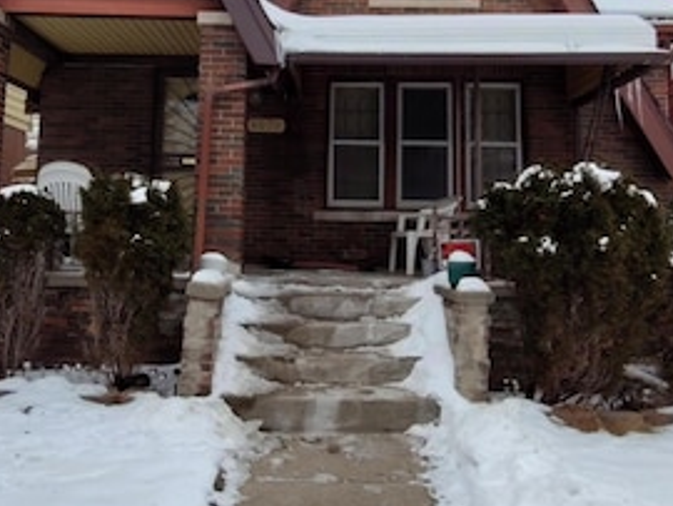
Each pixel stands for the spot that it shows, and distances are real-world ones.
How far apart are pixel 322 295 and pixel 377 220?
3.24 metres

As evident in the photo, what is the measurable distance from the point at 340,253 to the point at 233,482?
228 inches

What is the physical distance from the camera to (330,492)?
15.8ft

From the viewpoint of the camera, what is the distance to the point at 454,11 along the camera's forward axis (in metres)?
10.2

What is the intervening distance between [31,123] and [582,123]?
18.5m

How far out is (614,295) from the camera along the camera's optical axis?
601 cm

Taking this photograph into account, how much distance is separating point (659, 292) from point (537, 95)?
5.01 metres

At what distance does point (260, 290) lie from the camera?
7411mm

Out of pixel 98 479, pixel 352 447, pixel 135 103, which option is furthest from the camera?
pixel 135 103

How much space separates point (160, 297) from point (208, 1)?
10.3 feet

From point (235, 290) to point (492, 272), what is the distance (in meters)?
2.51

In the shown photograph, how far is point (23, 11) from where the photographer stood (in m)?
7.72

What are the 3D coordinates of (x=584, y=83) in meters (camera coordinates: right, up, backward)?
(3.10, 2.14, -9.91)

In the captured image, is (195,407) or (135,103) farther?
(135,103)

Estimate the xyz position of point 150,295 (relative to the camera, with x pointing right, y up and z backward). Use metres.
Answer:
(-1.53, -0.34, -6.51)

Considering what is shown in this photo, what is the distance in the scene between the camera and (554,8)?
10.1 metres

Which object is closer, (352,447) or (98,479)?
(98,479)

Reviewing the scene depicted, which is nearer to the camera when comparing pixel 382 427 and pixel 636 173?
pixel 382 427

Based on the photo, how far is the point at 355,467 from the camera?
5.24m

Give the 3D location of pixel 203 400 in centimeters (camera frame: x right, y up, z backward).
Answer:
(-98, -105, -591)

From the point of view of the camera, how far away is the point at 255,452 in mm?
5443

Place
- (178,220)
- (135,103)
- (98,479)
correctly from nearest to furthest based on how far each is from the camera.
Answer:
1. (98,479)
2. (178,220)
3. (135,103)

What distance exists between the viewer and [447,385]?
6.19 m
